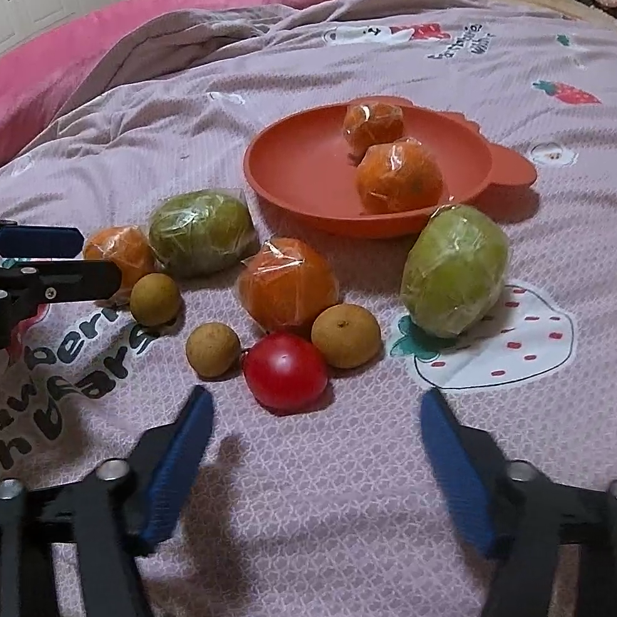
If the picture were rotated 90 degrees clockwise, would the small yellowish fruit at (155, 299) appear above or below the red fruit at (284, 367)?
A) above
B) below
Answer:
A
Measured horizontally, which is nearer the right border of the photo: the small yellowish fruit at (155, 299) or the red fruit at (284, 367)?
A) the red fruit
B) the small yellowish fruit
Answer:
A
